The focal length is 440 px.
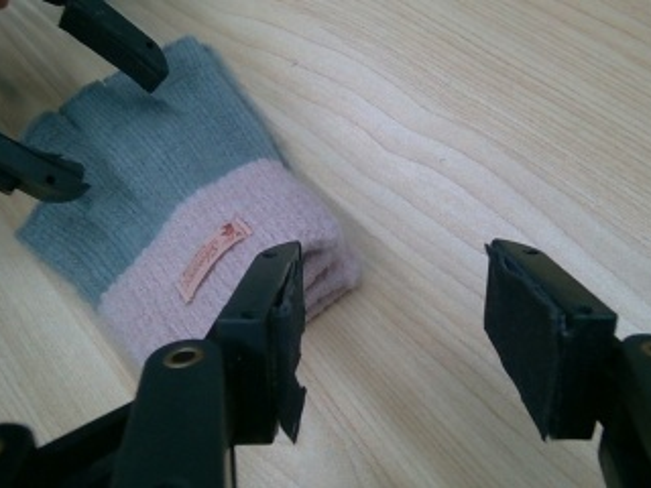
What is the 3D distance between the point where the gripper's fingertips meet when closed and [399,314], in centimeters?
6.1

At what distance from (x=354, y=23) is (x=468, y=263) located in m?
0.14

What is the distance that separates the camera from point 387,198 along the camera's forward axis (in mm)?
186

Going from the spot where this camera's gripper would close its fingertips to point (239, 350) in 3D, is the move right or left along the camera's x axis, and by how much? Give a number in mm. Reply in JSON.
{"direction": "left", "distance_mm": 31}

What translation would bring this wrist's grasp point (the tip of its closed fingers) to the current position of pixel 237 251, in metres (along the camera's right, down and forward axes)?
(-0.047, -0.004, 0.041)

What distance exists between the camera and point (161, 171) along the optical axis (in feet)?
0.64

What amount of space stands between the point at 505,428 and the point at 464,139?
0.12 metres

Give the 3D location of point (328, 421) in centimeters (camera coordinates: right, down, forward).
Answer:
(0.1, 6.4, 15.9)

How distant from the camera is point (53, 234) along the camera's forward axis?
0.634ft

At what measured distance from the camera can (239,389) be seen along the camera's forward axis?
0.239 ft

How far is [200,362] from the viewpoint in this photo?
0.220 feet

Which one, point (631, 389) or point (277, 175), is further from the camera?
point (277, 175)

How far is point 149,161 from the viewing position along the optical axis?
0.644ft

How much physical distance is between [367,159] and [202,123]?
0.08 meters

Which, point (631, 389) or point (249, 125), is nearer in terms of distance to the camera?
point (631, 389)

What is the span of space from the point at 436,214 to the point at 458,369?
0.06 meters

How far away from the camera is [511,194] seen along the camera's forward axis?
0.18m

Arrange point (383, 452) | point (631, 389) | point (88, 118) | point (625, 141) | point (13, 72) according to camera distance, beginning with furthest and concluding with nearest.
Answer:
point (13, 72), point (88, 118), point (625, 141), point (383, 452), point (631, 389)

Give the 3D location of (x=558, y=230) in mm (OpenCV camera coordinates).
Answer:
(92, -5, 168)

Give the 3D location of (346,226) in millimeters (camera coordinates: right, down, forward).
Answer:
(9, -7, 185)

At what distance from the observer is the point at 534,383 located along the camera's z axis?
7.8 centimetres

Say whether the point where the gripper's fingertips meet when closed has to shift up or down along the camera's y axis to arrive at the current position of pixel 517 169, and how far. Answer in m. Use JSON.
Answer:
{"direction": "up", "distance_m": 0.038}

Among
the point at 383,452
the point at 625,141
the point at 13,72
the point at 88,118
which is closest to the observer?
the point at 383,452

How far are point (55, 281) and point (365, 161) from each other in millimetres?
144

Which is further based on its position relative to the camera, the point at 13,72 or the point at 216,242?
the point at 13,72

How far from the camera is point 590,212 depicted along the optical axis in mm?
168
